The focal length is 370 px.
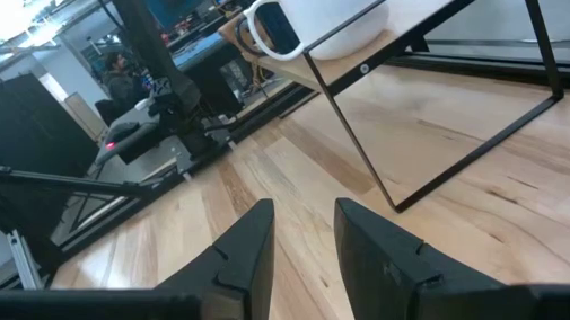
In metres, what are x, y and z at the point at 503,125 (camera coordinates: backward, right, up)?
(-0.375, 0.220, 0.035)

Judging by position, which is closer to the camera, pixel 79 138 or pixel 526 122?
pixel 526 122

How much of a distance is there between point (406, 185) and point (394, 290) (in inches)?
12.85

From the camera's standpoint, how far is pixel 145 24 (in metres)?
0.595

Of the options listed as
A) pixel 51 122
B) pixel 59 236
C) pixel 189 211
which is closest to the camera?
pixel 189 211

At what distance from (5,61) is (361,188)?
4.289 metres

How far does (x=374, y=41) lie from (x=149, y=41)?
17.03 inches

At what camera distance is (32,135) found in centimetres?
331.8

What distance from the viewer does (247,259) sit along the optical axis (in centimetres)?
6.8

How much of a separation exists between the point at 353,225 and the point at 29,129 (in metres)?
4.064

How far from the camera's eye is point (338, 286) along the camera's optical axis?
1.051ft

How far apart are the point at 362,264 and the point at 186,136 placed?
664 millimetres

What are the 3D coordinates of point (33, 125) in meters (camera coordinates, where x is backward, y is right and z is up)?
(-3.368, -2.414, 0.328)

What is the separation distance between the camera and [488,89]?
1.439 ft

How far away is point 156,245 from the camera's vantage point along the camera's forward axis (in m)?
0.557

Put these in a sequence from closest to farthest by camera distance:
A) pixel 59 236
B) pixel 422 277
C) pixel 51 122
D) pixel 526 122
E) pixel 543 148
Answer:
1. pixel 422 277
2. pixel 543 148
3. pixel 526 122
4. pixel 59 236
5. pixel 51 122

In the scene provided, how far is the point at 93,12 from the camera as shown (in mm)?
3696

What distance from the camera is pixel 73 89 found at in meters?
3.750

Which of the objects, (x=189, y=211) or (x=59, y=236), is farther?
(x=59, y=236)

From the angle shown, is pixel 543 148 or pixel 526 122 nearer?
pixel 543 148

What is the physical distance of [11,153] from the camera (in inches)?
122.17

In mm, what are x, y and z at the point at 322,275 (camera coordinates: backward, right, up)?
(-340, 34, -105)

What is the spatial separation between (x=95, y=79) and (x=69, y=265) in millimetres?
3762
